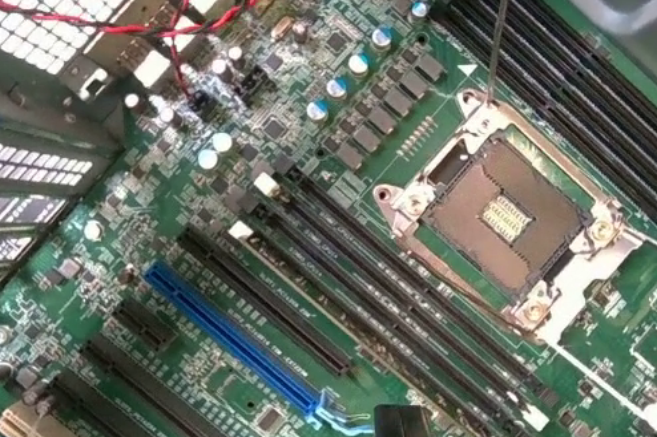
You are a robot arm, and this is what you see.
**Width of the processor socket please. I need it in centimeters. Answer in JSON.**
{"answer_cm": 5.9}

